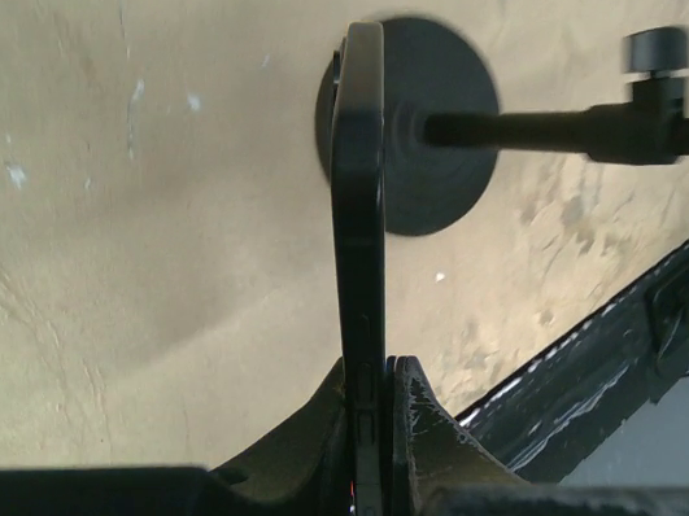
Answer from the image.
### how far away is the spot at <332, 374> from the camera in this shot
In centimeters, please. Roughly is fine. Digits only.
13

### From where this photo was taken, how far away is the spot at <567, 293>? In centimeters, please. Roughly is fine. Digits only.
39

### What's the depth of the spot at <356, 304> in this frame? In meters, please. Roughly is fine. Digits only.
0.10

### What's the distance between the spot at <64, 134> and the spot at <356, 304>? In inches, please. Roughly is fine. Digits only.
7

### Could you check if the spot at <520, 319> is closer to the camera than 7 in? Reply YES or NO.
NO

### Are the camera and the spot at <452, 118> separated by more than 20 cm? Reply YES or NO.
YES

